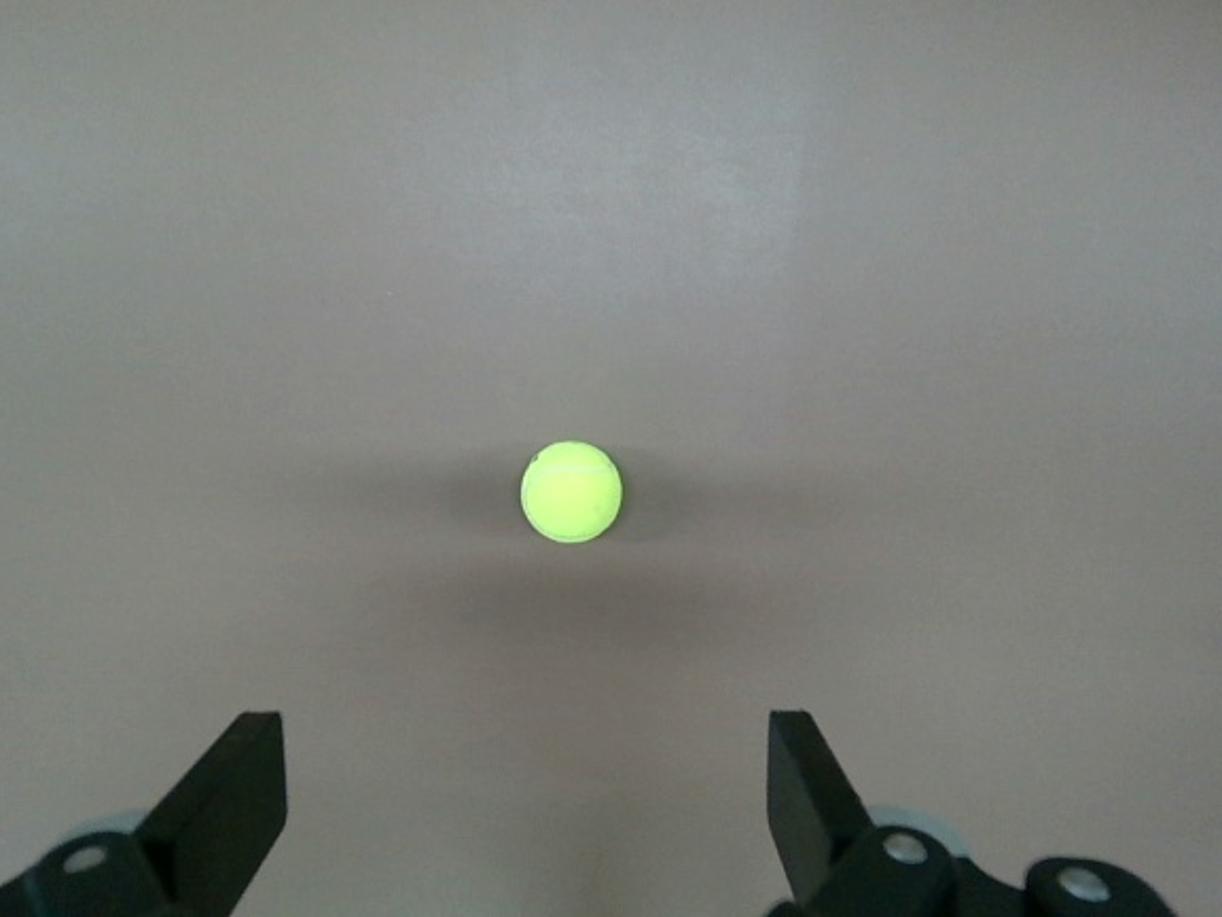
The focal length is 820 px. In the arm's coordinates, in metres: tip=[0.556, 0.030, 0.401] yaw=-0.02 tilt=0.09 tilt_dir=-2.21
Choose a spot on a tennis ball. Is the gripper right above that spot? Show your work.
Tennis ball: at (570, 481)
Spot straight below the gripper: (596, 415)
Error right in the image: about -0.010 m
Error up in the image: about -0.018 m
Image right, in the arm's axes = (cos(yaw), sin(yaw)) = (cos(-0.02), sin(-0.02)) = (1.000, -0.020)
Image up, in the arm's axes = (-sin(yaw), cos(yaw)) = (0.020, 1.000)
Move = error right * image right + error up * image up = -0.010 * (1.000, -0.020) + (-0.018) * (0.020, 1.000) = (-0.010, -0.018) m
Goal = tip + move = (0.556, 0.030) + (-0.010, -0.018) = (0.546, 0.012) m
Length of the move = sqrt((-0.010)^2 + (-0.018)^2) = 0.021 m
Lined up (within 0.02 m)? 0.021 >= 0.02, so no
